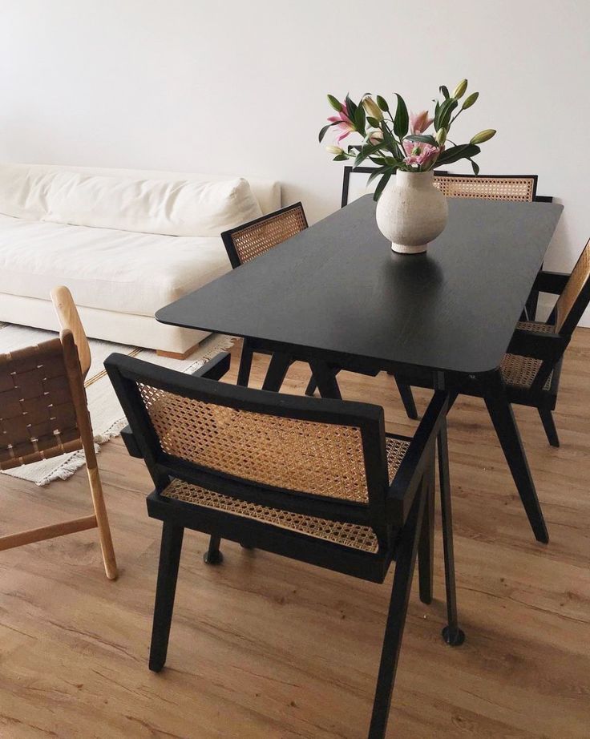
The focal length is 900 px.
Question: Determine the distance from the beige ceramic vase seen at x=411, y=212 to the black dining table seen at x=393, y=304.
Answer: 1.0 feet.

Question: For my lab report, what is the width of the chair leg seen at x=395, y=618?
Answer: 0.1 feet.

Question: Looking at the beige ceramic vase, how wide is it?
Answer: 0.6 feet.

Question: Need to know the nearer one: the beige ceramic vase or the chair leg seen at x=395, y=618.
Answer: The chair leg.

Question: Compute the depth of the white sofa cushion seen at x=150, y=205 in camera coordinates.
Answer: 13.2 feet.

Question: Estimate the camera's range to the lily bouquet.
Answer: 7.0 feet.

